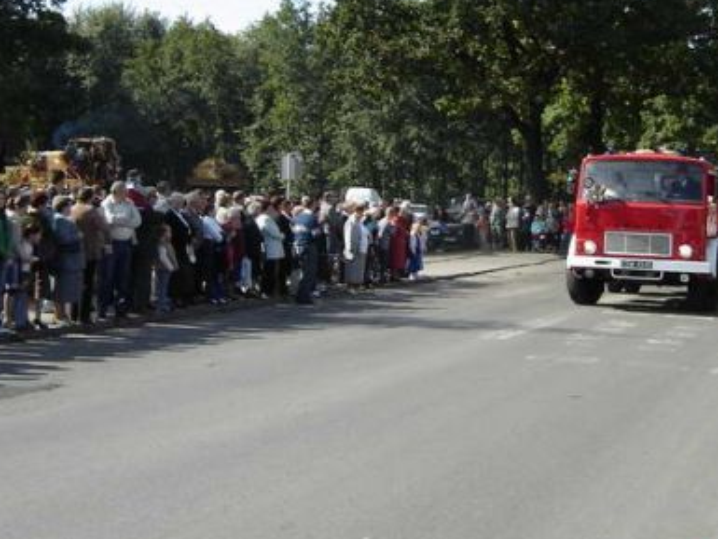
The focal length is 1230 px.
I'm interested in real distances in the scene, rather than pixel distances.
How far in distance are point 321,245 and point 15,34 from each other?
95.9 feet

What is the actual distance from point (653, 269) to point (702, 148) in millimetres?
47521

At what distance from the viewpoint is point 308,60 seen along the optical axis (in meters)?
69.9

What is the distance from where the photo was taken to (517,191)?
71133 millimetres

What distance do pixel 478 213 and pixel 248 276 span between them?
24.5 m

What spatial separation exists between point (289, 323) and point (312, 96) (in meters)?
53.2

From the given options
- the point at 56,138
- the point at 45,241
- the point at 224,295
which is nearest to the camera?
the point at 45,241

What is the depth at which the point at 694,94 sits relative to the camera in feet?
146

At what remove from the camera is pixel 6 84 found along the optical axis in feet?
161

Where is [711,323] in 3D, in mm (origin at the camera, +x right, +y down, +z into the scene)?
(5836, 893, 20402)

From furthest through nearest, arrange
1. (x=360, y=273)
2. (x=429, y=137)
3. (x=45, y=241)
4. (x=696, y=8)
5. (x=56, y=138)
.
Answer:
1. (x=56, y=138)
2. (x=429, y=137)
3. (x=696, y=8)
4. (x=360, y=273)
5. (x=45, y=241)

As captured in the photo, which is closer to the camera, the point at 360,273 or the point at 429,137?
the point at 360,273

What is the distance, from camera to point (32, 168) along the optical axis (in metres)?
35.1

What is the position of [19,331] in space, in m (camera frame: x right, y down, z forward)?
(-4.24, 0.76, 15.58)

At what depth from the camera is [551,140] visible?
221 ft

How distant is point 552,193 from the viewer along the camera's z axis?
6006cm

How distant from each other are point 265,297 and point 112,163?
16.8 meters

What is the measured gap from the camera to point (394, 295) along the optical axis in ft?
79.5

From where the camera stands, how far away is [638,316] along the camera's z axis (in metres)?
21.2

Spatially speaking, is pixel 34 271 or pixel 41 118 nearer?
pixel 34 271

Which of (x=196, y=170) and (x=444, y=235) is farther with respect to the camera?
(x=196, y=170)

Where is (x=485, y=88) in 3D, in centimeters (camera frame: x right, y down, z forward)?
(472, -673, 4551)

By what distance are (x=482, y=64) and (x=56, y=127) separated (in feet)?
95.7
